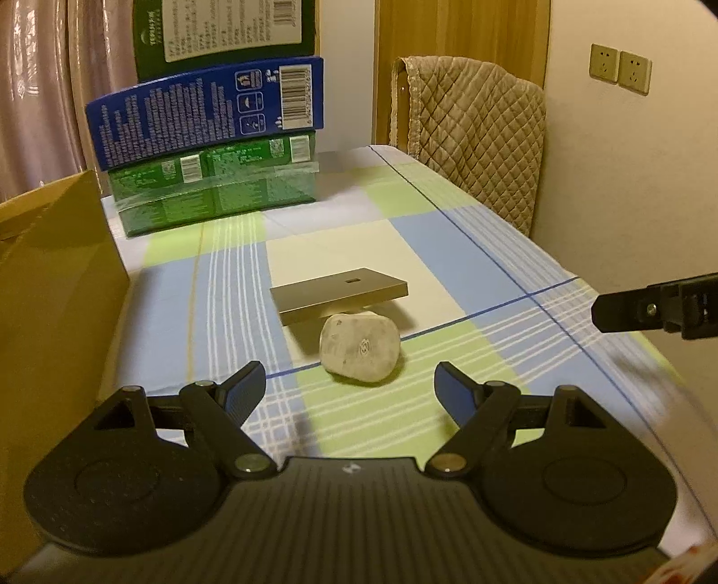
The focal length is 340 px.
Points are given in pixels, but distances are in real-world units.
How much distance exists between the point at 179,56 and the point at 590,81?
83.7 cm

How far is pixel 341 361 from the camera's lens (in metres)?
0.205

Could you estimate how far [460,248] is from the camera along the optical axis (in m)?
0.344

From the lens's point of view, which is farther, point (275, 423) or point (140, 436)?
point (275, 423)

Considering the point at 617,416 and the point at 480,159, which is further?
the point at 480,159

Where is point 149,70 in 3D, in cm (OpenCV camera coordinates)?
(-21.5, -22.8, 25.5)

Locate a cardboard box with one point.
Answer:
(54, 288)

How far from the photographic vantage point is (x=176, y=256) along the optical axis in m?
0.330

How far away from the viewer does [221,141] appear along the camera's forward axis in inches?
13.21

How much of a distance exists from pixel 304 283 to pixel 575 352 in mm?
237

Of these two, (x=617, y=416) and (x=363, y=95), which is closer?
(x=617, y=416)

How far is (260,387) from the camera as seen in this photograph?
13.3 cm

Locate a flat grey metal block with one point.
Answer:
(339,295)

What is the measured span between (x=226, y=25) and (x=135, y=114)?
13.7cm

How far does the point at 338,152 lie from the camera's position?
0.590 metres

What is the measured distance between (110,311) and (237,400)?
0.714ft

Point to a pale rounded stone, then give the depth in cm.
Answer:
(360, 349), 20.6 cm

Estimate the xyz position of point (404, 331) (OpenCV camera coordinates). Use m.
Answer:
(0.041, 0.036, 0.253)

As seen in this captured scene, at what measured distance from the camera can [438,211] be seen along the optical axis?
40.9 centimetres

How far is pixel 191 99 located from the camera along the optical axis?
0.292 meters
